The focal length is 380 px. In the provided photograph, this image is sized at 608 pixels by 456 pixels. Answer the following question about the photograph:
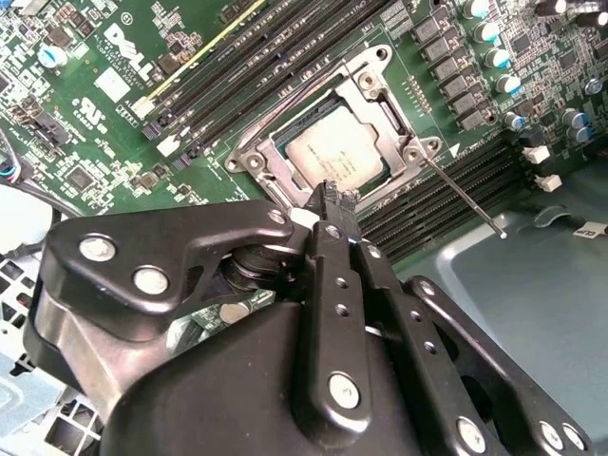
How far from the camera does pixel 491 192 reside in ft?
0.71

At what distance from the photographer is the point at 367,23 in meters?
0.17

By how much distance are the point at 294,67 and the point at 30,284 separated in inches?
8.36

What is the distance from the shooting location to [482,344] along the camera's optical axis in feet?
0.35

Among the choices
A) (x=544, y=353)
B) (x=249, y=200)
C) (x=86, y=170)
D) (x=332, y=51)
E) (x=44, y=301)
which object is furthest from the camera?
(x=86, y=170)

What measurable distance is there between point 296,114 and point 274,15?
46 mm

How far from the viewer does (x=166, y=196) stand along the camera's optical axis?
21.4 cm

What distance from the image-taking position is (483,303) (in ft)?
0.64

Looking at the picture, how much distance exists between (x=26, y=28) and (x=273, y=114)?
0.12 m

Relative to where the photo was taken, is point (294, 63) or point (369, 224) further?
point (369, 224)

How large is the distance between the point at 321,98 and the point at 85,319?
14.8 cm

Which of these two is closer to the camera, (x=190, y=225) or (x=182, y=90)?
(x=190, y=225)

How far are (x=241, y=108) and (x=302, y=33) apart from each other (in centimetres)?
4.6

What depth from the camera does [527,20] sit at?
177 mm

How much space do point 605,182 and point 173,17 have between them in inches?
9.20

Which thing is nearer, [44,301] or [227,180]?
[44,301]

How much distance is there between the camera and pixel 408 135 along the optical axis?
20.0 centimetres

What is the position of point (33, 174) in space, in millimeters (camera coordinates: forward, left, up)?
(204, 148, 28)

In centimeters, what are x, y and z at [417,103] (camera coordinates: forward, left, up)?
(19.3, -5.9, 6.3)

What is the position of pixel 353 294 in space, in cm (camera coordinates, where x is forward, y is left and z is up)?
(9.4, -1.3, -1.7)

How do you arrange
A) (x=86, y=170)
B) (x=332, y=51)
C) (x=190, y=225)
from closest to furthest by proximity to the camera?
(x=190, y=225)
(x=332, y=51)
(x=86, y=170)

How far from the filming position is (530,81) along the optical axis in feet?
0.62

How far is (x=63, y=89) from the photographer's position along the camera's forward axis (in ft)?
0.60
